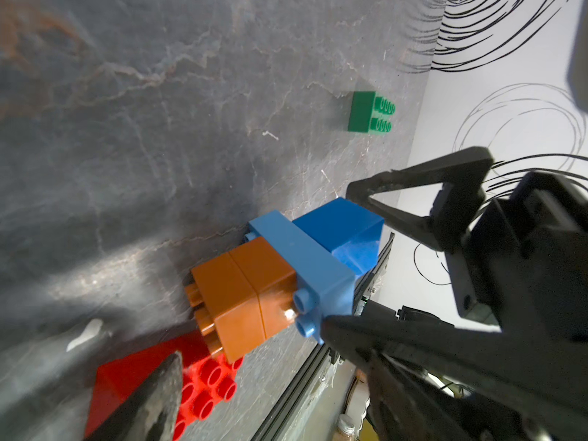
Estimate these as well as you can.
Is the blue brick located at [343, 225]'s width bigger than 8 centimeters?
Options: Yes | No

No

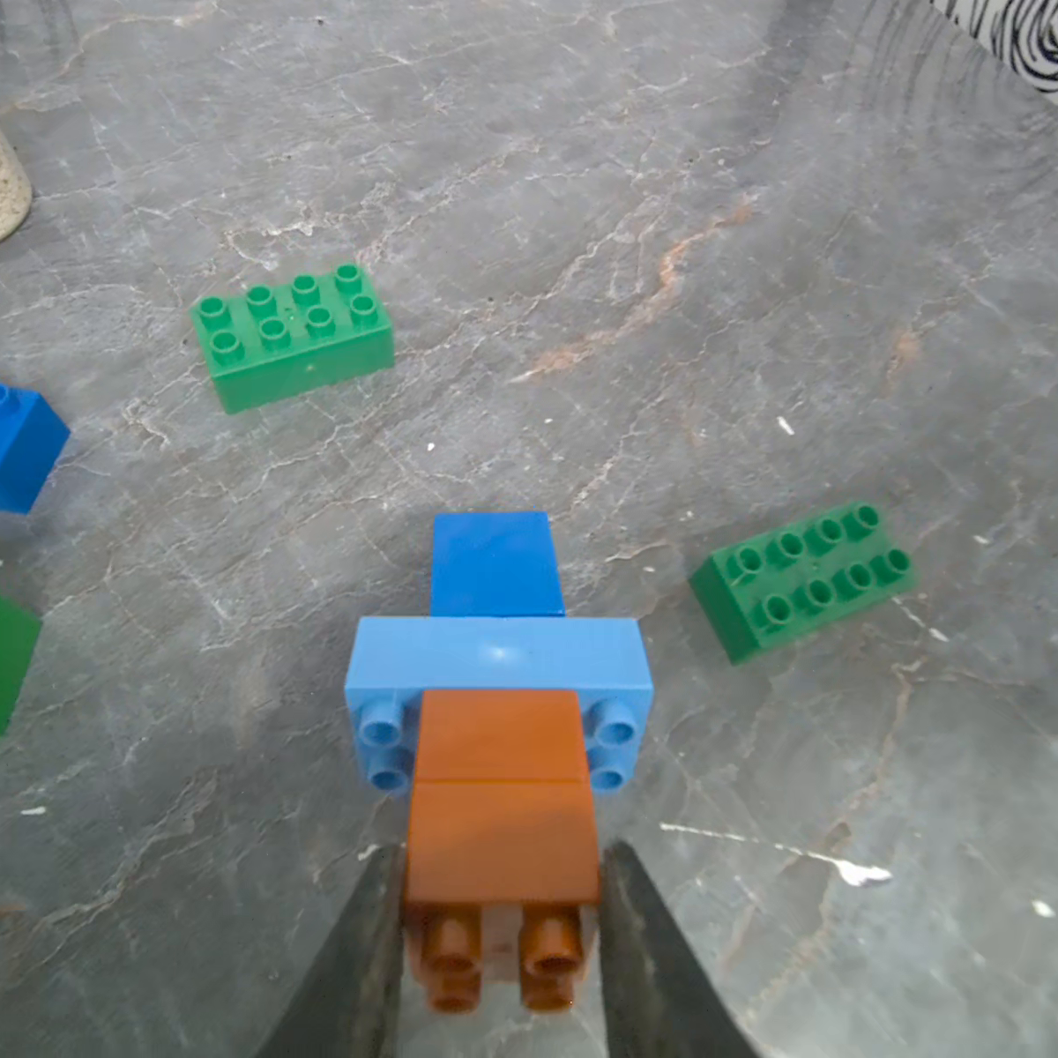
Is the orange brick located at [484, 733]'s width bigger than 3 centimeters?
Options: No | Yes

No

